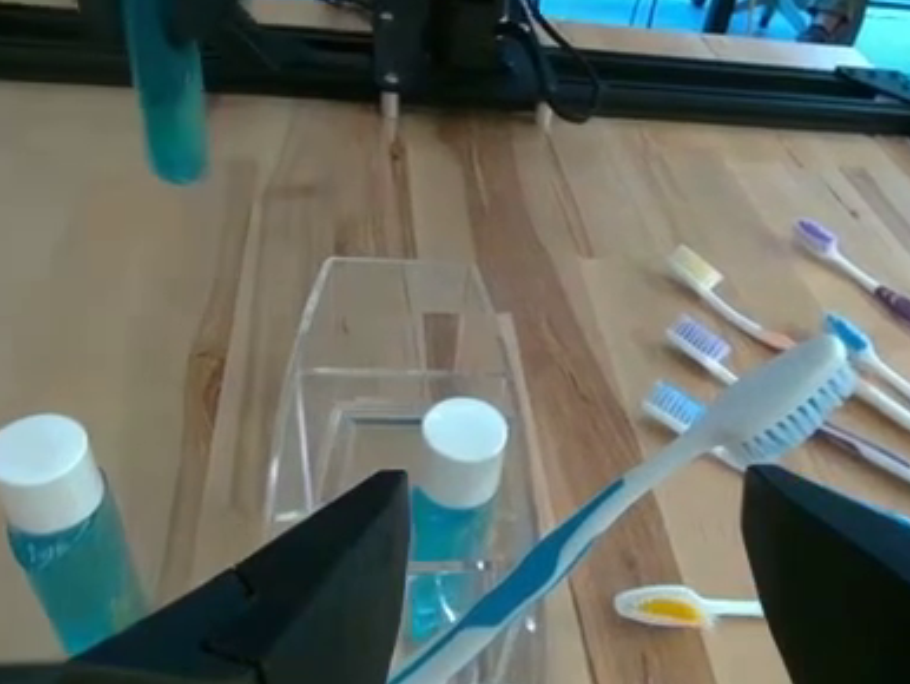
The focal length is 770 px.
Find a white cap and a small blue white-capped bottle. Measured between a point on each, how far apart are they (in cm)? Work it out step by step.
White cap: at (38, 458), depth: about 18.0 cm
Small blue white-capped bottle: at (458, 477), depth: about 19.8 cm
Offset in the image plane: about 9.9 cm
Depth offset = 19.8 - 18.0 = 1.8 cm
Distance = sqrt(offset in the image plane^2 + depth offset^2) = sqrt(9.9^2 + 1.8^2) = 10.1 cm
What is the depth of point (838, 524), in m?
0.084
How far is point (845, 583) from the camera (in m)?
0.080
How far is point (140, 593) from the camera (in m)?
0.243
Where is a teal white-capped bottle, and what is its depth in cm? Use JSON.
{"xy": [69, 548], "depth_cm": 19.3}
